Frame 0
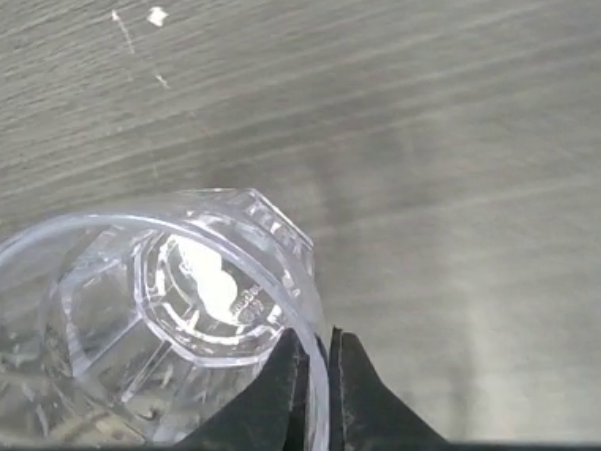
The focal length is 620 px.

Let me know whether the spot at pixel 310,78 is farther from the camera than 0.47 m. No
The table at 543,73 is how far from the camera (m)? About 0.206 m
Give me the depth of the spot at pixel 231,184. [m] About 0.254 m
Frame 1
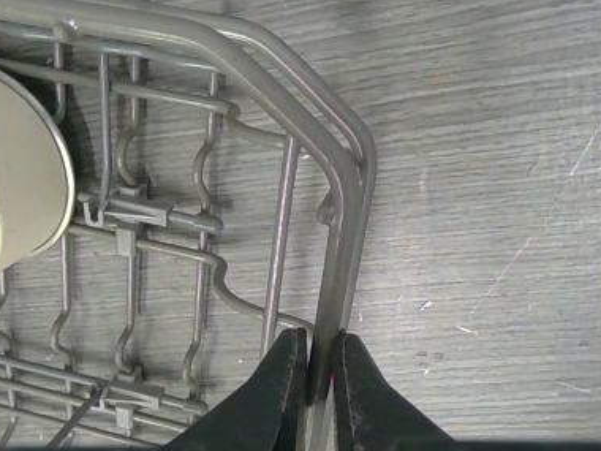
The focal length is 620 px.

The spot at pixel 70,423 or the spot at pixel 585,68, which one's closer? The spot at pixel 585,68
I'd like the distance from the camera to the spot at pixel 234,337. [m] About 0.255 m
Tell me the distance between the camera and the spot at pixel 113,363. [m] About 0.272 m
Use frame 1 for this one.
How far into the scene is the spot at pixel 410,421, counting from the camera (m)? About 0.087 m
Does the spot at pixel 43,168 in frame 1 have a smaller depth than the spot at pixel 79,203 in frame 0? Yes
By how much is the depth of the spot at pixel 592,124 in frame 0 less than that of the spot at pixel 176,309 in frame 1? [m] 0.053 m
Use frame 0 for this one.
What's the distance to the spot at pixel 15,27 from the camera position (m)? About 0.277 m
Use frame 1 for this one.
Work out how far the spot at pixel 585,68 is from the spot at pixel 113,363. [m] About 0.218 m
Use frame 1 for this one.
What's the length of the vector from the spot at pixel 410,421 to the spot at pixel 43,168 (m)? About 0.169 m
